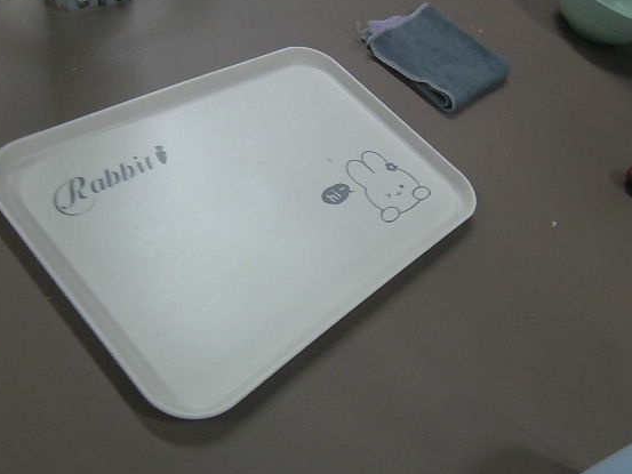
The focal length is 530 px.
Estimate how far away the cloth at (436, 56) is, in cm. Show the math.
Physical size ≈ 12.8 cm
Edges: (386, 19), (484, 92)
Apparent size = √((484 − 386)² + (92 − 19)²) = 122 px
Distance from the camera = focal length × physical size ÷ apparent size = 530 × 12.8 ÷ 122 = 55.6 cm
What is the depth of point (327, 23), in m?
0.538
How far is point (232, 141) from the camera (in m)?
0.410
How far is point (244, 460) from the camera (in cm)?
28.4
